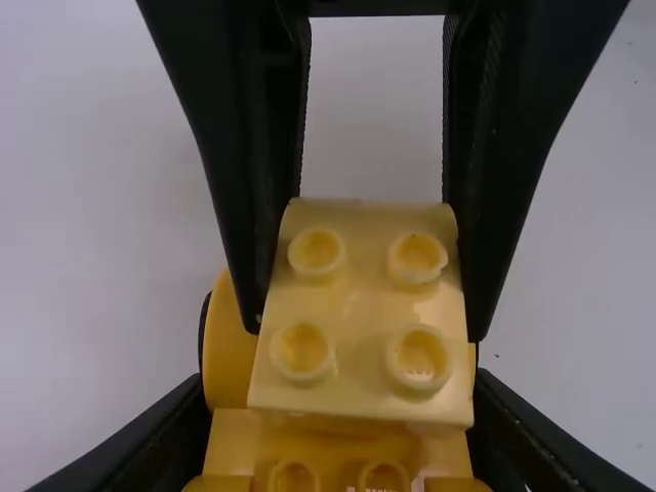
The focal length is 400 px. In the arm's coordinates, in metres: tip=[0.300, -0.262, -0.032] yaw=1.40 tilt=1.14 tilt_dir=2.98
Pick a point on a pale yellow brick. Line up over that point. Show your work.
Pale yellow brick: at (359, 309)
Spot straight below the gripper: (338, 395)
Error right in the image ≈ 0.004 m
Error up in the image ≈ 0.000 m
Image right, in the arm's axes = (cos(yaw), sin(yaw)) = (cos(1.40), sin(1.40)) = (0.170, 0.985)
Image up, in the arm's axes = (-sin(yaw), cos(yaw)) = (-0.985, 0.170)
Move = error right × image right + error up × image up = 0.004 × (0.170, 0.985) + 0.000 × (-0.985, 0.170) = (0.001, 0.004) m
New position = tip + move = (0.300, -0.262) + (0.001, 0.004) = (0.301, -0.258) m
Distance to move = √(0.001² + 0.004²) = 0.004 m
Lined up before moving (within 0.02 m)? 0.004 < 0.02, so yes
